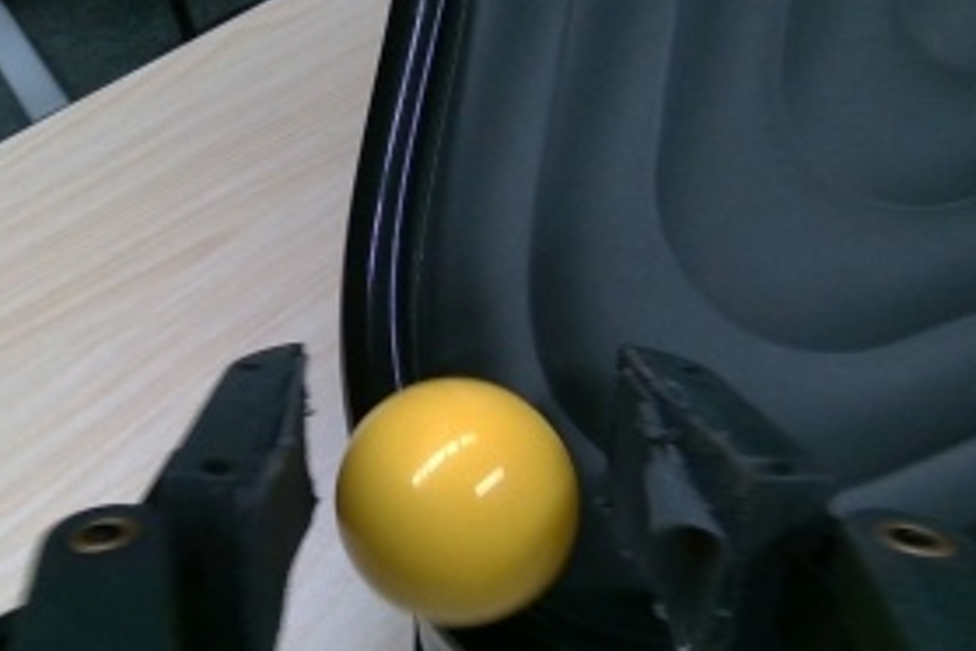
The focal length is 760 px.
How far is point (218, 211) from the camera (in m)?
0.308
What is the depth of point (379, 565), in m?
0.093
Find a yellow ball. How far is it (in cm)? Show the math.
Position in the image: (456, 488)
Edges: (456, 379), (456, 624)
Size in pixels = 624 - 379 = 245 px
Actual size ≈ 3.0 cm
Depth = focal length · actual size / size in pixels = 760 · 3.0 / 245 = 9.3 cm
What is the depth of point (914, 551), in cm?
6.6
